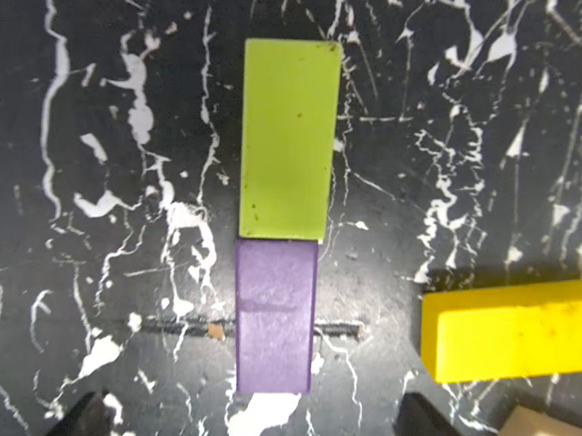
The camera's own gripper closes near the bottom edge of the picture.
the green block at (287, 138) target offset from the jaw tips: 0.9 centimetres to the right, 5.2 centimetres up, 5.4 centimetres forward
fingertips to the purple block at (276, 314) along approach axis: 4.2 centimetres
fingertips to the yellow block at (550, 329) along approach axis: 4.2 centimetres
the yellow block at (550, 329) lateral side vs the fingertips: Right
